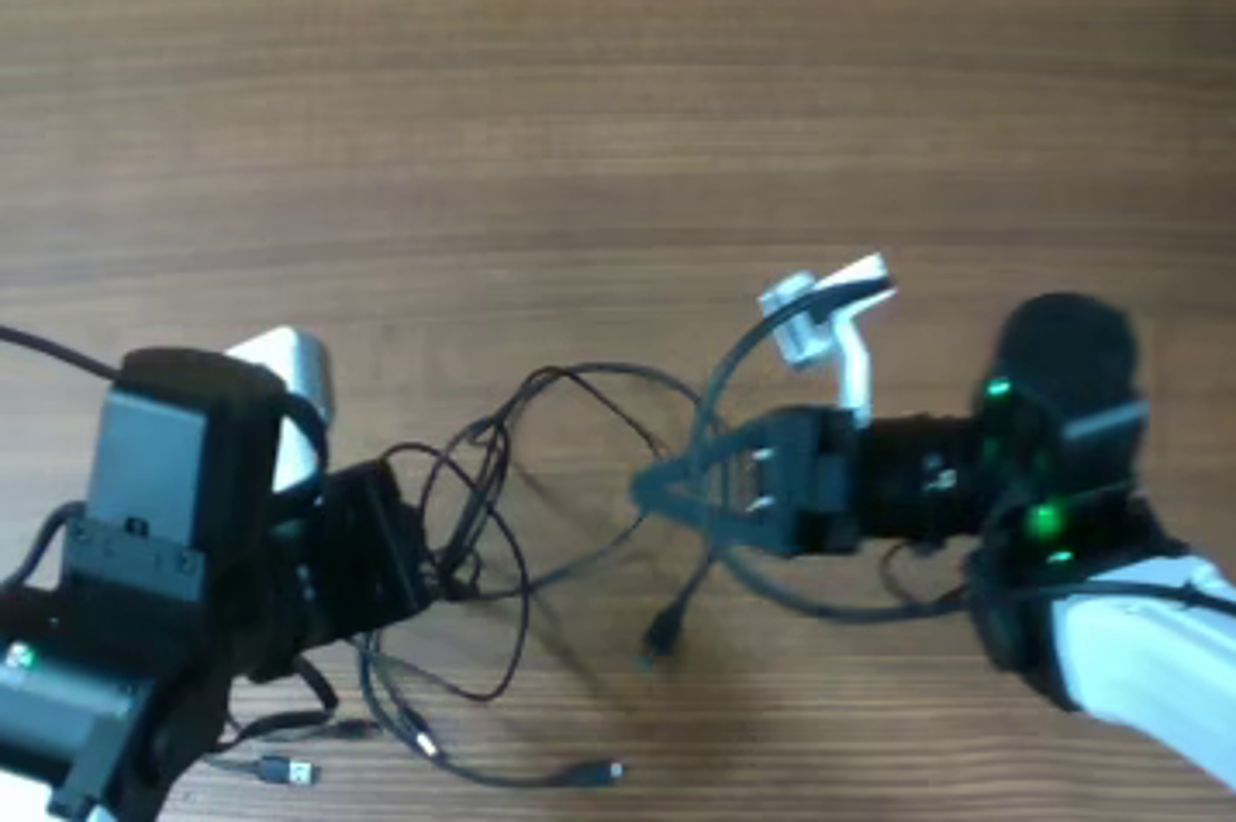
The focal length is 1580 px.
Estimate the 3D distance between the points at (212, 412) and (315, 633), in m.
0.137
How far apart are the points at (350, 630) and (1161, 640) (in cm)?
31.9
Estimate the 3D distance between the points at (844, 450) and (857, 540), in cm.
4.0
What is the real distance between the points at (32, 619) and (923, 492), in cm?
39.0
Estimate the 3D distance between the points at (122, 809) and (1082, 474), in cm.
40.0
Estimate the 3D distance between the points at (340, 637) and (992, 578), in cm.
28.3
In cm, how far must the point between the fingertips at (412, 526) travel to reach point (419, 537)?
1.1
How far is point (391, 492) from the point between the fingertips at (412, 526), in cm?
10.3
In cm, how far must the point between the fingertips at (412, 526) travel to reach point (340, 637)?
10.3
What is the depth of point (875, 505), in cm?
71.1
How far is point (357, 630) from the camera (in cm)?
65.1
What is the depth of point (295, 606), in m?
0.608
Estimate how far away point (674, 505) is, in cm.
70.3
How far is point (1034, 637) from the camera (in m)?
0.689
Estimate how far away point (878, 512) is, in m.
0.713
